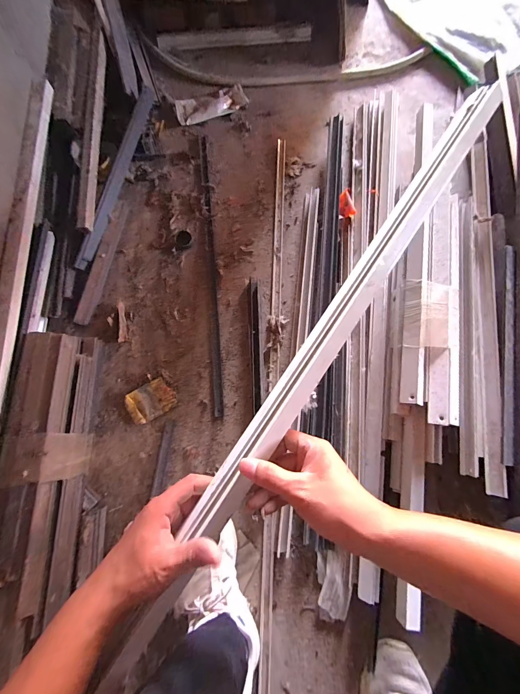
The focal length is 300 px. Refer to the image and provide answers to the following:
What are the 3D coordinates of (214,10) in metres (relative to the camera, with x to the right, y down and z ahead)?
(-0.134, -0.981, 0.875)

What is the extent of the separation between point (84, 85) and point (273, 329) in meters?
0.673

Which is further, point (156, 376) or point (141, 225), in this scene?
point (141, 225)

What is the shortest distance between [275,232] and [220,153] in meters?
0.262

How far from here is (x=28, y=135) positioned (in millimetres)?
583

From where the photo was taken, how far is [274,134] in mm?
790

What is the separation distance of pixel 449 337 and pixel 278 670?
2.116ft

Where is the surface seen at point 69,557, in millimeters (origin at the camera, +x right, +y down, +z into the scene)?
(-317, 350, 498)

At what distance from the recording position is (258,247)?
693mm

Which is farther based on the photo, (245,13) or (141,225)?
(245,13)

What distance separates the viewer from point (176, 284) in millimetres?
666

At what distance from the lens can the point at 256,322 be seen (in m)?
0.623

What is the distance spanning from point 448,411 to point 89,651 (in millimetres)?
528

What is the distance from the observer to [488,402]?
51.2 cm

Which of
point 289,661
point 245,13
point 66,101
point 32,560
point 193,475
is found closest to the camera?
point 193,475

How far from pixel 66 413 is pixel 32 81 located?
2.215 ft

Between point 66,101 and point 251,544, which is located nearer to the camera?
point 251,544

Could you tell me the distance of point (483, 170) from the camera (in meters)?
0.622

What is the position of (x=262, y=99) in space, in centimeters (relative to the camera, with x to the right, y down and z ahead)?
(0.8, -67.5, 81.8)

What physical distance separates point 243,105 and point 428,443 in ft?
2.975

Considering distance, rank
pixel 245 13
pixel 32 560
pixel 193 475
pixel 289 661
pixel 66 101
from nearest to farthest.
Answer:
pixel 193 475 → pixel 32 560 → pixel 289 661 → pixel 66 101 → pixel 245 13

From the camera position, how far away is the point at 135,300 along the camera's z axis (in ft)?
2.135

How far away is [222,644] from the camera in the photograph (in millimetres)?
388
